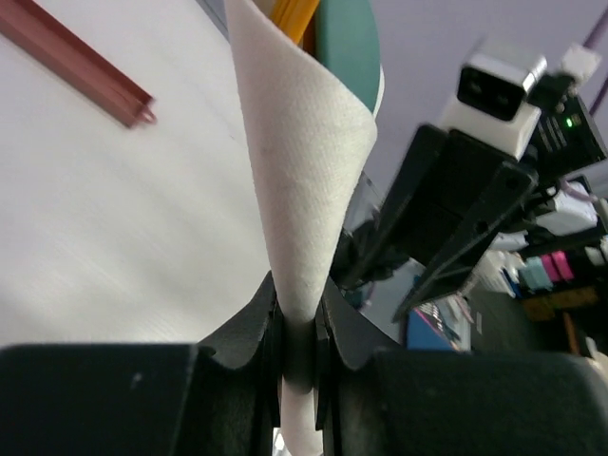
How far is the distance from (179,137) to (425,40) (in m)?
0.46

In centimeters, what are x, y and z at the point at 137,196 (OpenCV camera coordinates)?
(-19.0, -3.8, 42.1)

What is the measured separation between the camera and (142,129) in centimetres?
45.5

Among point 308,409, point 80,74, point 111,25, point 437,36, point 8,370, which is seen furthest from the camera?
point 437,36

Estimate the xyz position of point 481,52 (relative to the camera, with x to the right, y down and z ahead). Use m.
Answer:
(0.105, -0.106, 0.221)

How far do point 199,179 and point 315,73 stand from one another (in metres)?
0.45

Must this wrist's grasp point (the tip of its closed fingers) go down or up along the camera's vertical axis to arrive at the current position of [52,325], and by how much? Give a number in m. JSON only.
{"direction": "down", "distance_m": 0.065}

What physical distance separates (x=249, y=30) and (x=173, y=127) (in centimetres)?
46.4

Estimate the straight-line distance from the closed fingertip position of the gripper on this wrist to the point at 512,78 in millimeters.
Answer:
172

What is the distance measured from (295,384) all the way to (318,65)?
85 mm

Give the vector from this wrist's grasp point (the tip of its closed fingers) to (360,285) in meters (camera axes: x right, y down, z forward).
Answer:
(0.092, 0.070, 0.447)

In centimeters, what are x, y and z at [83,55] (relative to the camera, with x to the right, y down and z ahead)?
(-25.0, -19.6, 41.5)

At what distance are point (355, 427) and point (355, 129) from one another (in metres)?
0.06

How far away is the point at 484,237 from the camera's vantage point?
9.71 inches

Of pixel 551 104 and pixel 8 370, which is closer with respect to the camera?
pixel 8 370

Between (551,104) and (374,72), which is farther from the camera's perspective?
(551,104)

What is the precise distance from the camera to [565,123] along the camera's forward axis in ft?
0.87

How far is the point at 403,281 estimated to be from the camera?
830 mm

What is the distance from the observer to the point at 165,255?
42.5 cm

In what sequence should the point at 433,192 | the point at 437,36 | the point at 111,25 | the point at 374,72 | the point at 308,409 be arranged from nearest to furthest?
the point at 374,72
the point at 308,409
the point at 433,192
the point at 111,25
the point at 437,36

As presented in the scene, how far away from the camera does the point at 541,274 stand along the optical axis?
4.54 metres

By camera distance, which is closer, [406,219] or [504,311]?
[406,219]

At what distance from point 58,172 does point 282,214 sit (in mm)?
371

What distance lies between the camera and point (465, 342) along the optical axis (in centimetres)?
98.7

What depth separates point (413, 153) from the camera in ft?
0.85

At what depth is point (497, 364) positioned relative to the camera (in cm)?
3.3

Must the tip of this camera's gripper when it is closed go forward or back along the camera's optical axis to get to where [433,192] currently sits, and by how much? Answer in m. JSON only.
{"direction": "forward", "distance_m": 0.117}
